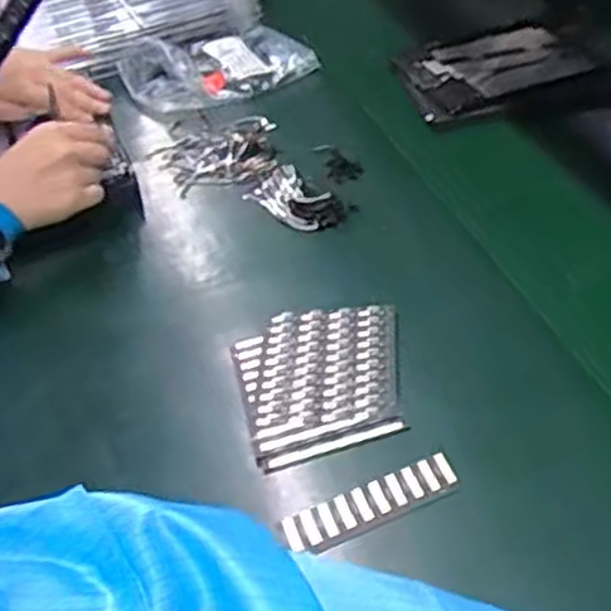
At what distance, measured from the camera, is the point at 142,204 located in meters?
0.752

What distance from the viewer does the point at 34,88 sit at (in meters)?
0.796

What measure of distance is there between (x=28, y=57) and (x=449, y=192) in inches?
16.12

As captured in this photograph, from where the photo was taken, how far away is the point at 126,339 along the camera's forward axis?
633mm

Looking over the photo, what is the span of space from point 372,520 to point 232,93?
0.532 meters

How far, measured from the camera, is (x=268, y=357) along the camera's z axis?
569 millimetres

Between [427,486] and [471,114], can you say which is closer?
[427,486]

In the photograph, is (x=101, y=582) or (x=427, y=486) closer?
(x=101, y=582)

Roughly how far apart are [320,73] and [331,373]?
0.441 meters

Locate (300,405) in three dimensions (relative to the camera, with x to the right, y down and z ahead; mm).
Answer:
(-3, 61, 529)

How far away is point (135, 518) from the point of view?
28.1 cm

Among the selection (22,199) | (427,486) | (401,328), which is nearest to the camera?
(427,486)

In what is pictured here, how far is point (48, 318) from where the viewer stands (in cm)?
66.7

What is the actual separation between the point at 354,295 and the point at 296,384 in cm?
9.6

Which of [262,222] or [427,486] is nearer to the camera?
[427,486]

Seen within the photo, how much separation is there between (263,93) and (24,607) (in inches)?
26.78

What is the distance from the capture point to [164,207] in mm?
750

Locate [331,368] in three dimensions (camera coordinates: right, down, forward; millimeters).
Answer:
(17, 40, 548)

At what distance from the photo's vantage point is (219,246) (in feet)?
2.231

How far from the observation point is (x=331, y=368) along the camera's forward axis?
548mm

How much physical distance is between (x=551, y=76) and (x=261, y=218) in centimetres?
35.0

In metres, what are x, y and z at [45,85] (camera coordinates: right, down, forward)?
(-0.239, -0.204, 0.794)

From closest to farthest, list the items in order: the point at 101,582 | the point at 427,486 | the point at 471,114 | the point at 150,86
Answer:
the point at 101,582
the point at 427,486
the point at 471,114
the point at 150,86
